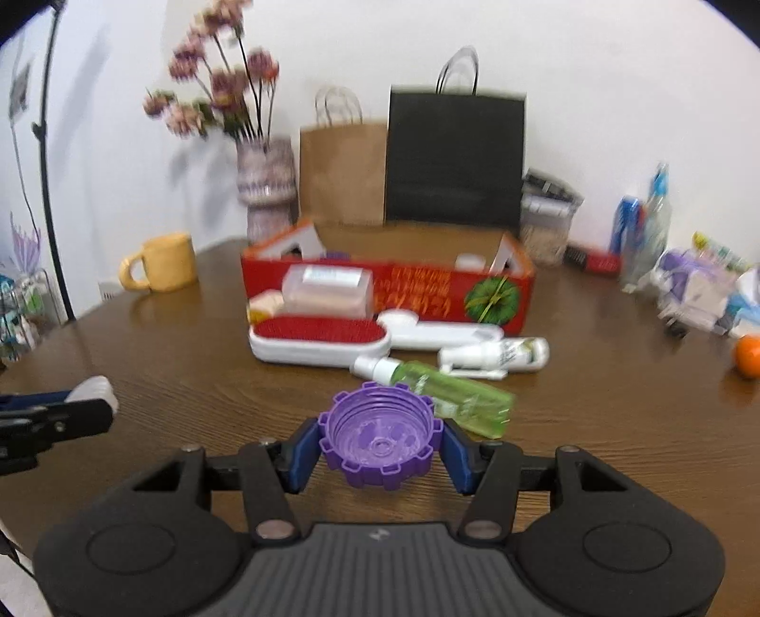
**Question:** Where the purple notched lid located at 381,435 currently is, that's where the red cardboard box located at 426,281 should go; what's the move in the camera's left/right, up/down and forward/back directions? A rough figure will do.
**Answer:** left by 46 mm, then down by 100 mm, then back by 218 mm

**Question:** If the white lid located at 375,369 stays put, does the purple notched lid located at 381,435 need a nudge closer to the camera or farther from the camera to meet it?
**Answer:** farther

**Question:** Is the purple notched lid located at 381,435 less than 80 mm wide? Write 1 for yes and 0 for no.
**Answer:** 1

